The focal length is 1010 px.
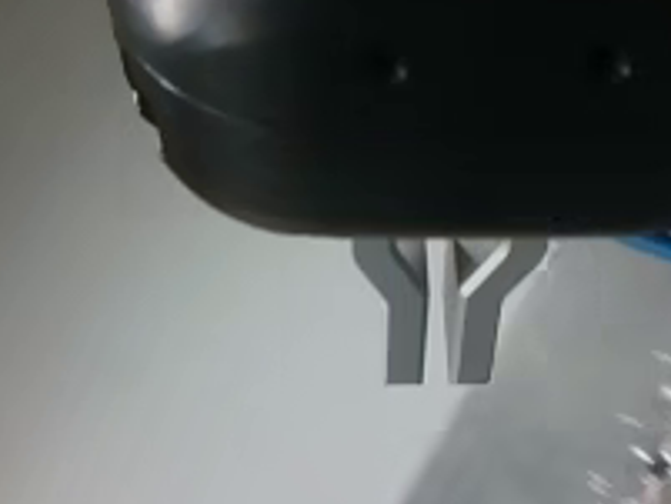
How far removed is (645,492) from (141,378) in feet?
3.742

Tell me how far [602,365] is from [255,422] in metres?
0.959

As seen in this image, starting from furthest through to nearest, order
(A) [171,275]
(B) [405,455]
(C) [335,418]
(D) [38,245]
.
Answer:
(D) [38,245] > (A) [171,275] > (C) [335,418] > (B) [405,455]

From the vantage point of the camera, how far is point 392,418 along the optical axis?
1.121 metres

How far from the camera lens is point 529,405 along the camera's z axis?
28.2 cm

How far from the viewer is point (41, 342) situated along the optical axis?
1476mm

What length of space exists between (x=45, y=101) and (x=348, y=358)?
952mm

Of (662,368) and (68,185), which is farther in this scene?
(68,185)

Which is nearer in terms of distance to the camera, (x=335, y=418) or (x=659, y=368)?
(x=659, y=368)

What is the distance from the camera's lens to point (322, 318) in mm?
1257

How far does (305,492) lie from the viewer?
1116 mm

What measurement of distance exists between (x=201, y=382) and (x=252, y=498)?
200 millimetres

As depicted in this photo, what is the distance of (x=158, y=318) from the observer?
1.393 m

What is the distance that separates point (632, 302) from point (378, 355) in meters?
0.903

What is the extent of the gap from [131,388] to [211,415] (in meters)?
0.148

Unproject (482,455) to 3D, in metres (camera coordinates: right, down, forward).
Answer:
(0.041, 0.057, 0.280)

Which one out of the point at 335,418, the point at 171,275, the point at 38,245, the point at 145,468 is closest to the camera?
the point at 335,418

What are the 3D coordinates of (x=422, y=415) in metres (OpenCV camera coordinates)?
(0.096, 0.181, 1.109)

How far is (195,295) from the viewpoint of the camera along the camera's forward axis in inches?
54.64

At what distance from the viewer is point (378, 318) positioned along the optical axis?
121.6cm

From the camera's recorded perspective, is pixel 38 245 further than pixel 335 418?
Yes

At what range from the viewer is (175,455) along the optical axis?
4.041 feet

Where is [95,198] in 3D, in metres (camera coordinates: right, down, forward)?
(-0.380, -0.083, 1.625)
